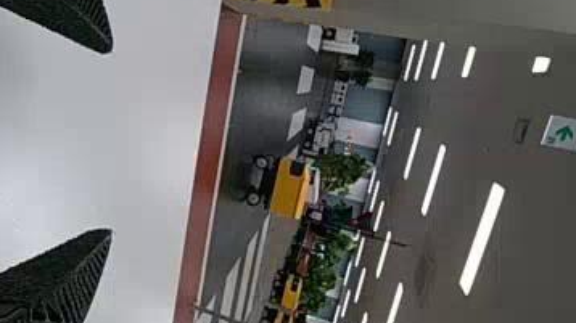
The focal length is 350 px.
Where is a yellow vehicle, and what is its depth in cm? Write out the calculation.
Pixel: (292, 182)
Edges: (286, 215), (296, 162)
Apparent size = √((296 − 286)² + (215 − 162)²) = 54 px
Real size ≈ 69.3 cm
Distance = focal length × real size ÷ apparent size = 350 × 69.3 ÷ 54 = 449.2 cm
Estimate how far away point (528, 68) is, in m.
3.61
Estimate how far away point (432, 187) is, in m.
6.00
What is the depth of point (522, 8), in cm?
167.5
